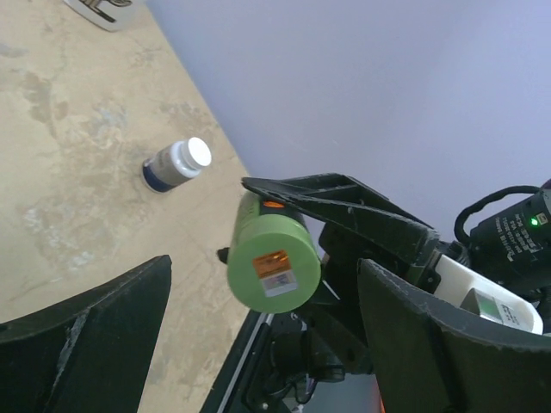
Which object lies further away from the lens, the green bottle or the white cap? the white cap
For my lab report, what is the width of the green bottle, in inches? 1.9 in
